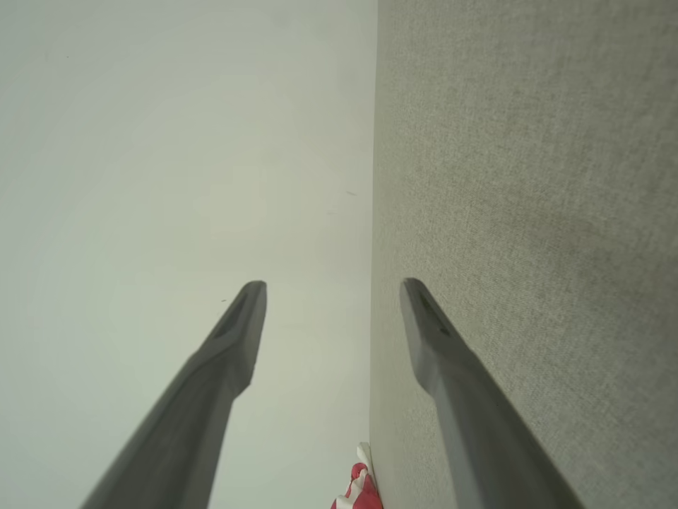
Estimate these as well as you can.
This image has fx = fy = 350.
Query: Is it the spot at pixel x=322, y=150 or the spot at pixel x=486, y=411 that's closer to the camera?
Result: The spot at pixel x=486, y=411.
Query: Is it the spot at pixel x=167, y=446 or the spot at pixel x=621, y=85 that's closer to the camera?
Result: The spot at pixel x=167, y=446.
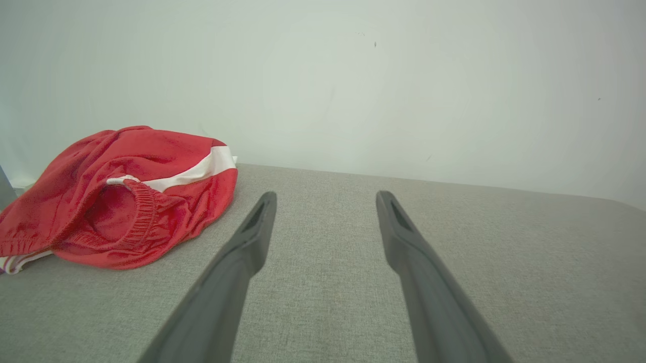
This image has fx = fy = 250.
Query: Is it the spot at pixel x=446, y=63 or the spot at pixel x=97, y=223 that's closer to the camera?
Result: The spot at pixel x=97, y=223.
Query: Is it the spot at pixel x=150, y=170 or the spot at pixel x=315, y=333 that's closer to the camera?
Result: The spot at pixel x=315, y=333.
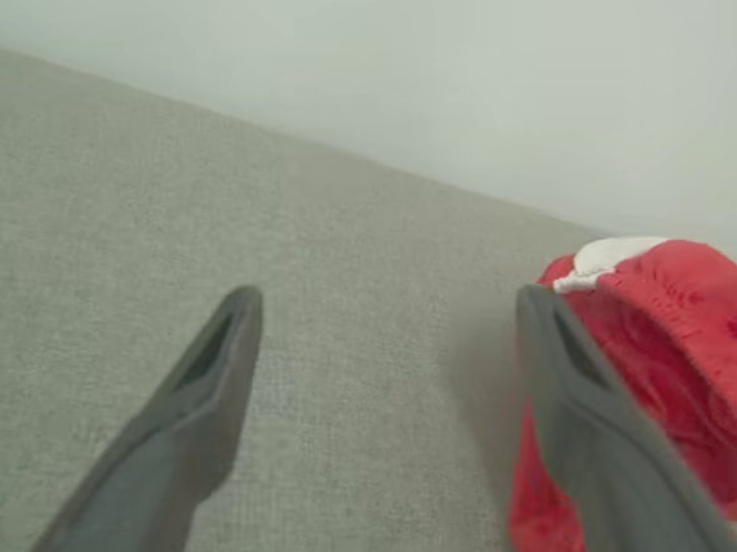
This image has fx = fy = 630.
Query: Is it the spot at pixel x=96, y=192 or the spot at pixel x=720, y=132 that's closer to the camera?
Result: The spot at pixel x=96, y=192.
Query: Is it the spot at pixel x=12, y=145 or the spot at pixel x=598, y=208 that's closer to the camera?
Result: The spot at pixel x=12, y=145.
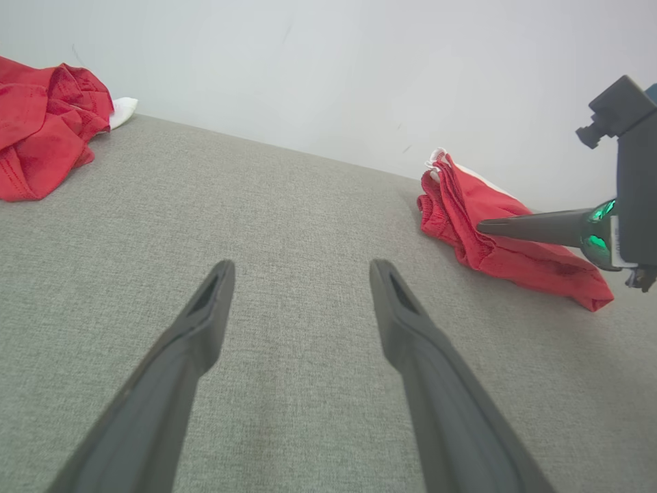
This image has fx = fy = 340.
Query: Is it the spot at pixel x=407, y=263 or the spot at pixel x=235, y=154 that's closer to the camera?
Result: The spot at pixel x=407, y=263.
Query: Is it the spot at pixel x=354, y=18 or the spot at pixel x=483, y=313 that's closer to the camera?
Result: The spot at pixel x=483, y=313.
